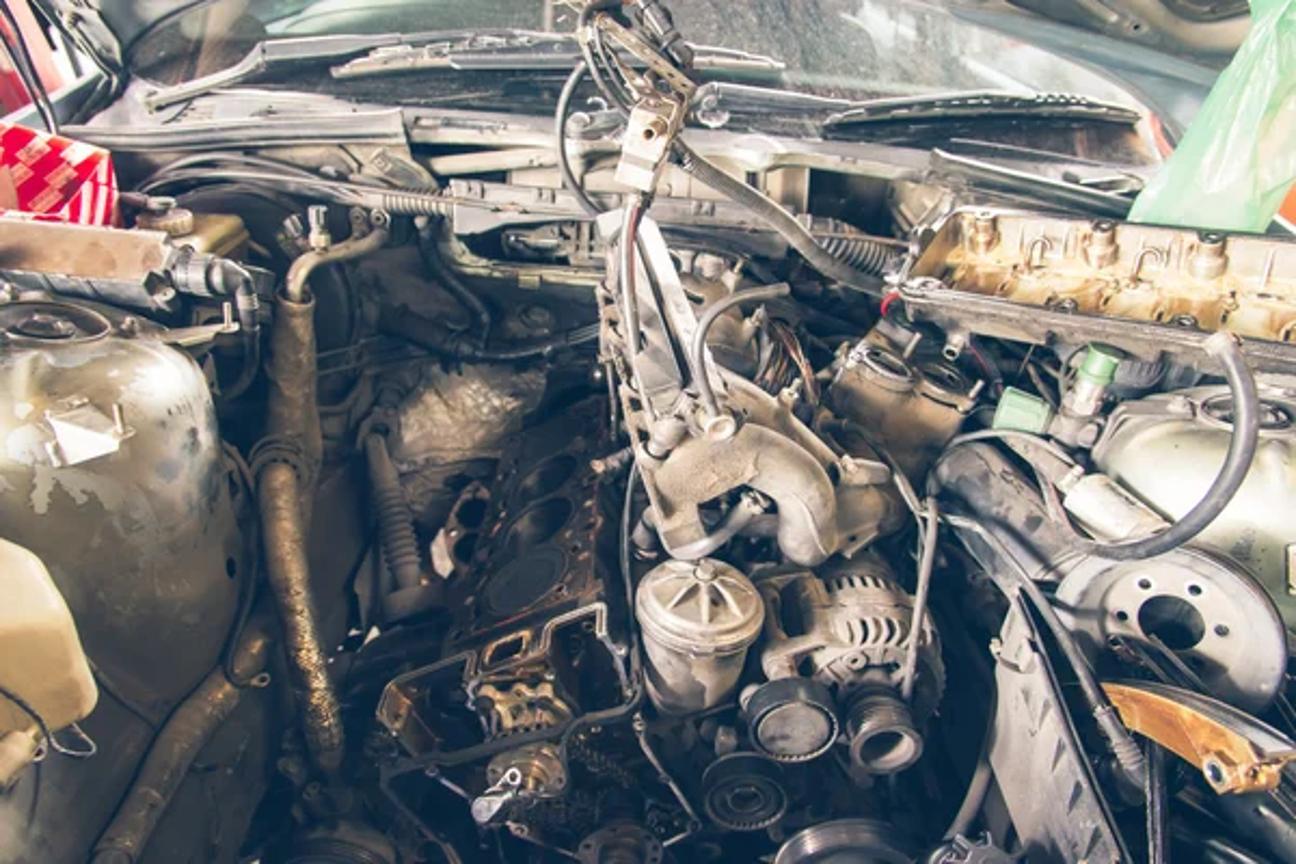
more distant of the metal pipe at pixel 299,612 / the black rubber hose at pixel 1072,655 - the metal pipe
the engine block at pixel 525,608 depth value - 1.3 m
